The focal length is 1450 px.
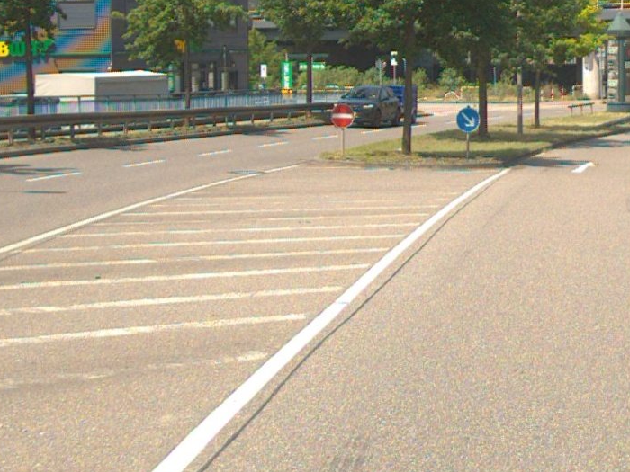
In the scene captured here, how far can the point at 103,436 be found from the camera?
7.06 metres

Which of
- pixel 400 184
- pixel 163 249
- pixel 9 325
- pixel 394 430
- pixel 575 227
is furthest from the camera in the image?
pixel 400 184

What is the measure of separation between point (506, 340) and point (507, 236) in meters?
8.08

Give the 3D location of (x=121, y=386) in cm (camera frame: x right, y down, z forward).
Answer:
(-103, 76, 818)

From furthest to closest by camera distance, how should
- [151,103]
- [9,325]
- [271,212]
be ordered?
1. [151,103]
2. [271,212]
3. [9,325]

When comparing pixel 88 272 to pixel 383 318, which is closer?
pixel 383 318

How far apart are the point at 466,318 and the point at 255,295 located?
2109mm

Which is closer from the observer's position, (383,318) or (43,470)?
(43,470)

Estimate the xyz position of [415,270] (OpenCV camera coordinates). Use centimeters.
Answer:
(96, 32, 1400)

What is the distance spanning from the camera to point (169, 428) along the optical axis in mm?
7219

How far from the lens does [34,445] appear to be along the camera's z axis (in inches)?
269

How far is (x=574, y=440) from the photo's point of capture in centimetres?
687

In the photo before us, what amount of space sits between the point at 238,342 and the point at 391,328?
1.20 meters

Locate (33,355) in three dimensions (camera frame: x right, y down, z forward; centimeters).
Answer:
(-167, 67, 922)

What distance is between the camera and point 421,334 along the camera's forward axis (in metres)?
10.0

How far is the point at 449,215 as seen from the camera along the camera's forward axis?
2086 cm

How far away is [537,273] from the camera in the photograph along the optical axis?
13.8 meters

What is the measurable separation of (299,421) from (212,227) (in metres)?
11.2

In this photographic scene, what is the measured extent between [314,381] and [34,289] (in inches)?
185

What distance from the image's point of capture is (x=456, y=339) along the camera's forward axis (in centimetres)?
985

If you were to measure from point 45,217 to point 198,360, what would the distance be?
11109 mm

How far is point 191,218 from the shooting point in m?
19.8

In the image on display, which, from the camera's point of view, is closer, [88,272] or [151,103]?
[88,272]
